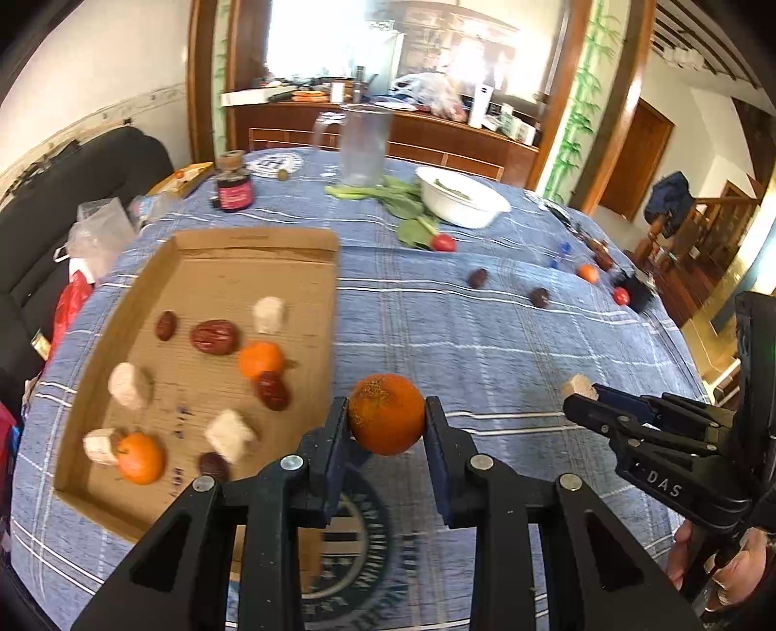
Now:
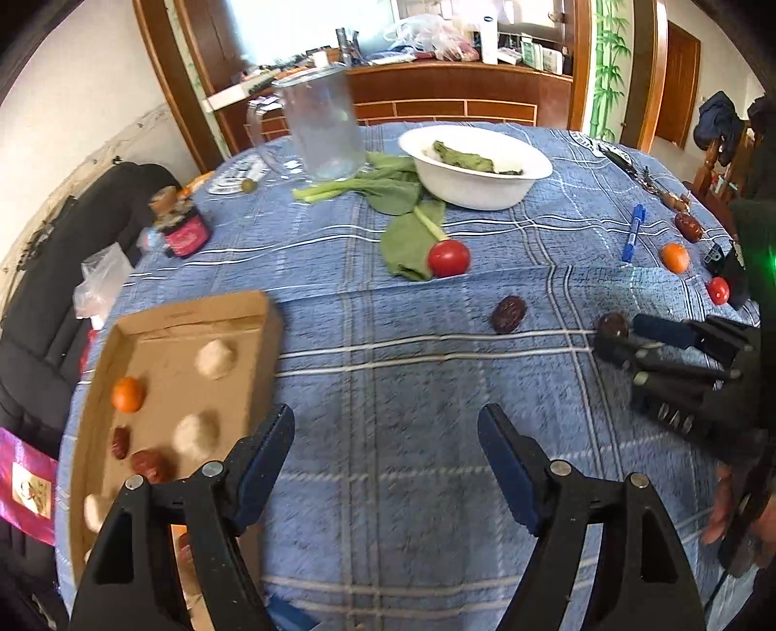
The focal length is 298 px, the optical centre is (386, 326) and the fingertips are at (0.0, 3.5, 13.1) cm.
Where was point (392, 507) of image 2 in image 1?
[421, 363]
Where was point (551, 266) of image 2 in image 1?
[504, 260]
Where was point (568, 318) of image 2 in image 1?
[512, 288]
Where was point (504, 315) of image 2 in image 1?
[478, 278]
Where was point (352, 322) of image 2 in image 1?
[383, 267]
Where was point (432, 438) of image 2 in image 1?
[442, 328]
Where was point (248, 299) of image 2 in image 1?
[322, 235]
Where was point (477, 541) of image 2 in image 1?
[477, 387]
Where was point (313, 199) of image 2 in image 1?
[344, 196]
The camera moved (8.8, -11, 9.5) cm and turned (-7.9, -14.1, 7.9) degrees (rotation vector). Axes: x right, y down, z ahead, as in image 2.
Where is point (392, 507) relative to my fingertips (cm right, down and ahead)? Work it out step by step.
In image 1: (421, 363)
Lens distortion: too large to triangulate
Depth ~ 14.1 cm
Right of the camera ~ 0.3 cm
Down from the camera ~ 9.9 cm
Offset = (right, down, depth) - fingertips = (0.3, 9.9, 14.1) - (0.0, 3.5, 13.1) = (0.3, 6.4, 1.0) cm
Between the fingers? no
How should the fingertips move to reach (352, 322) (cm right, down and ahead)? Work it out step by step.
In image 1: (383, 267)
Lens distortion: small
Corrected for the turn = (383, 267) rotated by (7.9, 14.1, -7.9) degrees = (447, 216)
Shift in y = 216 - 322 = -106 px
Pixels from centre = 216 - 326 = -110 px
Depth = (focal length * move down - pixels from centre * move ahead) / shift = (298 * (-11) - (-110) * 9.5) / (-106) = (-3278 - (-1045)) / (-106) = -2233 / (-106) = 21.1 cm
Right of the camera = (x - centre x) * depth / focal length = (352 - 386) * 21.1 / 298 = -2.4 cm
Down from the camera = (y - centre y) * depth / focal length = (322 - 326) * 21.1 / 298 = -0.3 cm
Offset = (right, down, depth) - fingertips = (-2.4, -0.3, 21.1) - (0.0, 3.5, 13.1) = (-2.4, -3.8, 8.0) cm
Between the fingers? no
